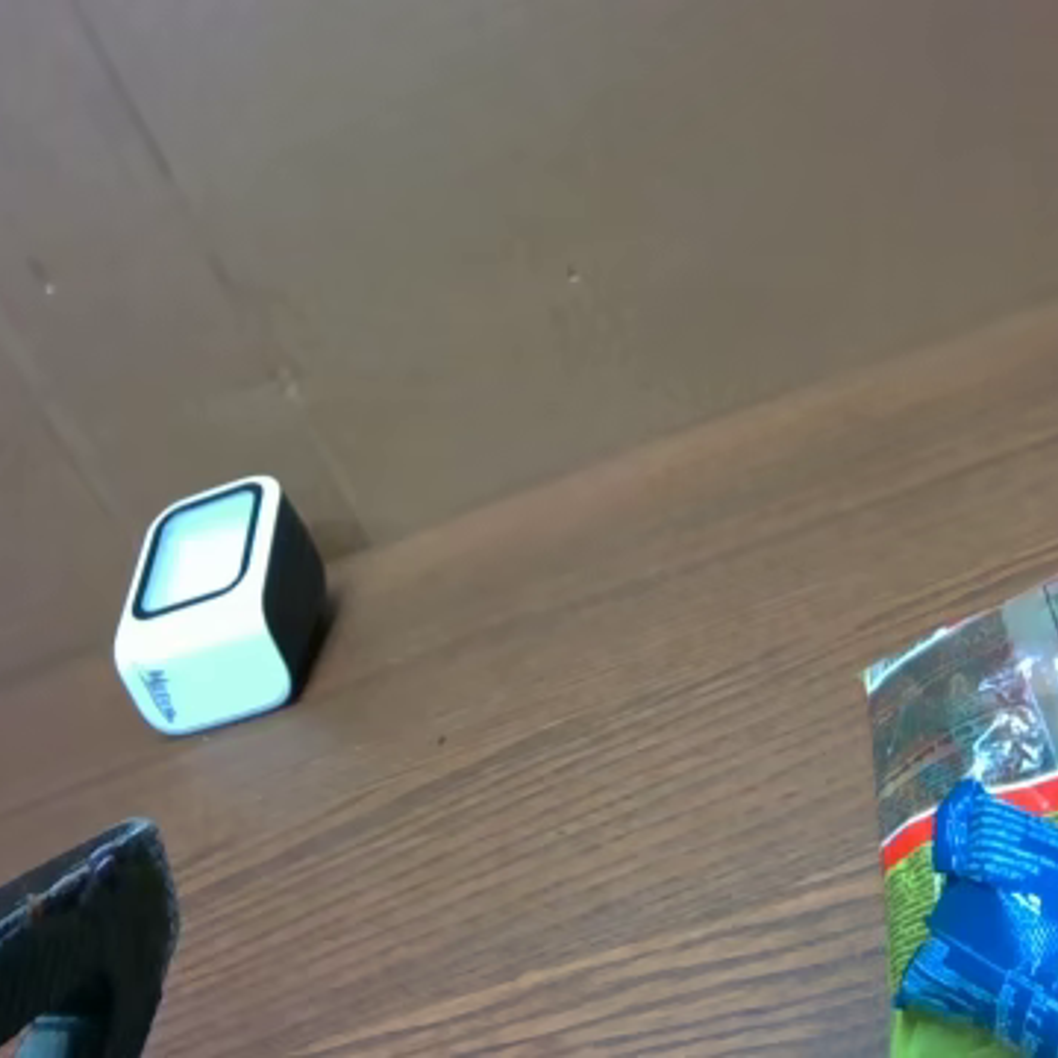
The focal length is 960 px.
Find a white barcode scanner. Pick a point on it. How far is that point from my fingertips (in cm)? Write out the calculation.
Where the fingertips would meet: pixel (627, 874), depth ≈ 9.5 cm
White barcode scanner: pixel (230, 606), depth ≈ 48.8 cm
Ahead = object depth - fingertip depth = 48.8 - 9.5 = 39.3 cm
Right of the fingertips ≈ -20.4 cm
Down from the fingertips ≈ 0.8 cm
Straight-line distance = √(ahead² + right² + down²) = √(39.3² + (-20.4)² + 0.8²) = 44.3 cm
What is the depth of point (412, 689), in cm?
47.8
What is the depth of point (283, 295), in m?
0.576
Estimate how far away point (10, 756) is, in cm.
57.0
